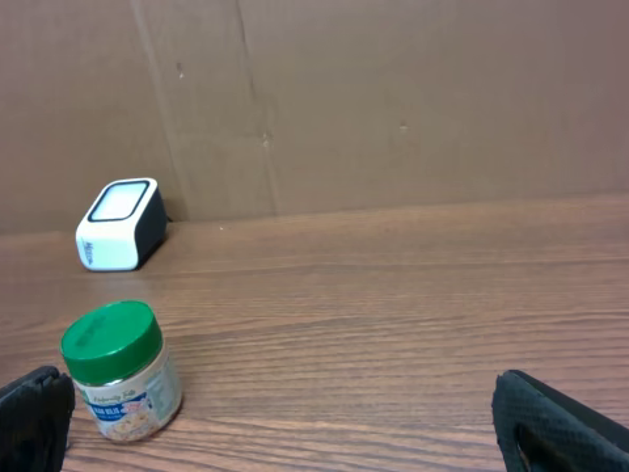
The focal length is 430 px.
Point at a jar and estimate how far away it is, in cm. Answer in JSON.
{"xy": [115, 353], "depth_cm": 27.9}
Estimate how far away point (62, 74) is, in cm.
62.8
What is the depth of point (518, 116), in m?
0.54
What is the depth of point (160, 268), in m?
0.56
